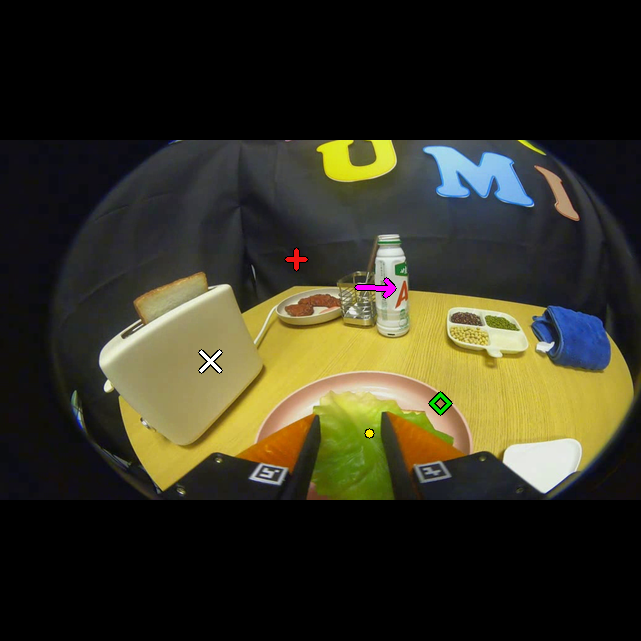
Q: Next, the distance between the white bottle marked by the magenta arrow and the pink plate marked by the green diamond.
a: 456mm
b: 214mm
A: b: 214mm
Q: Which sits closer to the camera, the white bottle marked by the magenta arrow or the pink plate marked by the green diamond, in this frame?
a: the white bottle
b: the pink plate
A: b: the pink plate
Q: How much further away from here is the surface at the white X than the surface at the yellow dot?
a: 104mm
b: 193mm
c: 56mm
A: a: 104mm
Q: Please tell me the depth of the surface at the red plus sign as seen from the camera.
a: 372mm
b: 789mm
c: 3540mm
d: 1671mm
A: b: 789mm
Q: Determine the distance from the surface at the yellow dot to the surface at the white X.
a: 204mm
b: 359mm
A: a: 204mm
